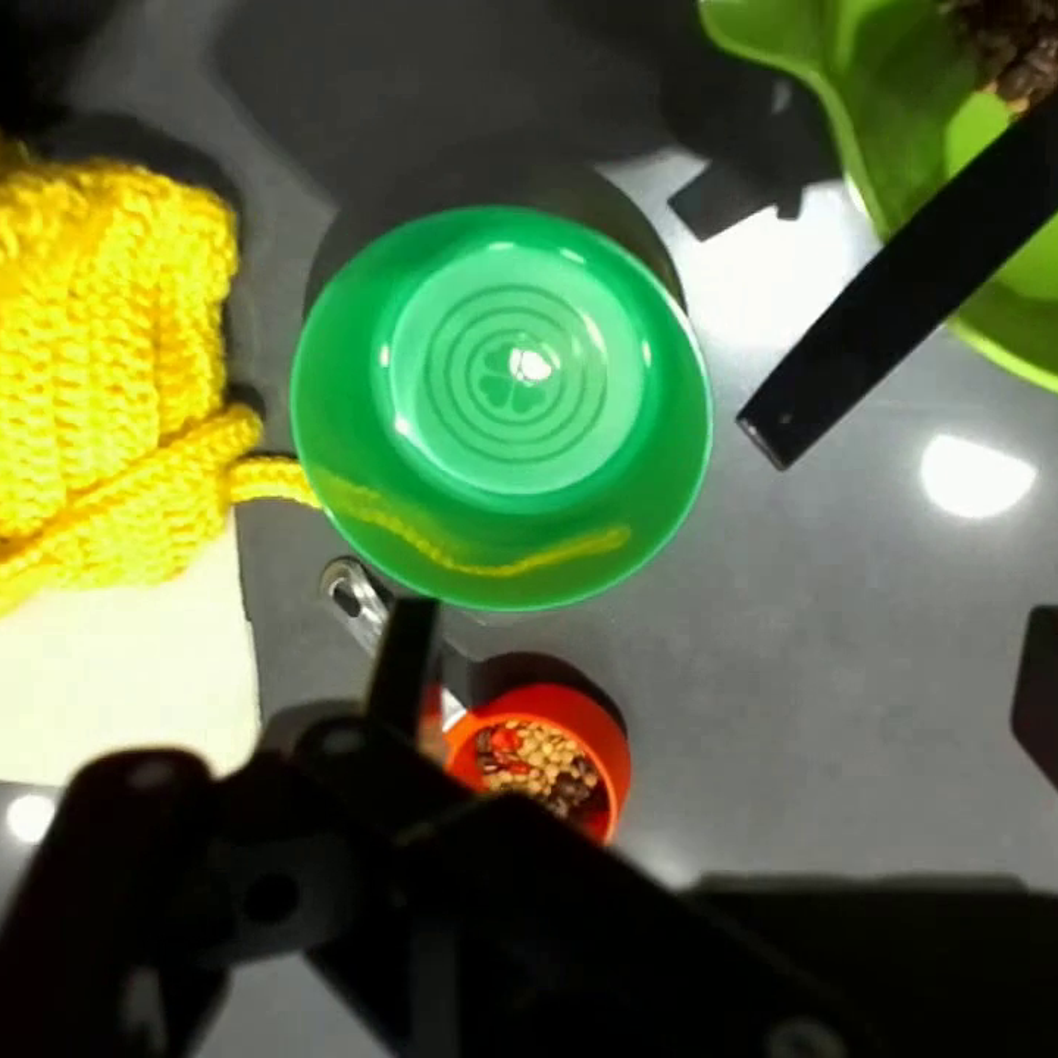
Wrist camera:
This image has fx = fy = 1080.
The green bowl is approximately 4.9 in in width.
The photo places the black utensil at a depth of 8.9 in.
